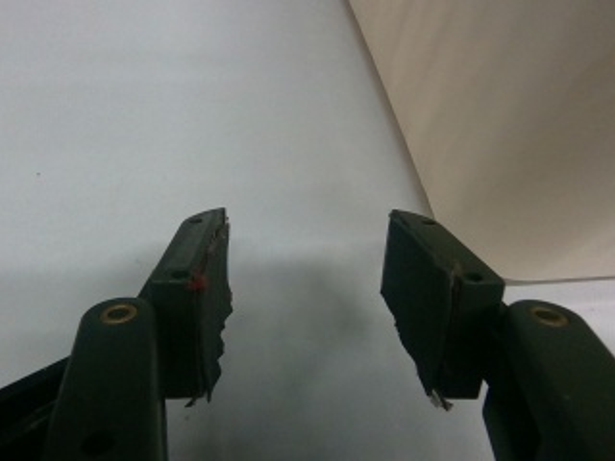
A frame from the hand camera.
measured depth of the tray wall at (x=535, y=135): 10 centimeters
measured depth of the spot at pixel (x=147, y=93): 17 centimeters
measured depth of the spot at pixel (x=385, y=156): 17 centimeters
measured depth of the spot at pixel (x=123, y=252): 13 centimeters
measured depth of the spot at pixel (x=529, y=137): 10 centimeters
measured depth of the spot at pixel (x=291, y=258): 13 centimeters
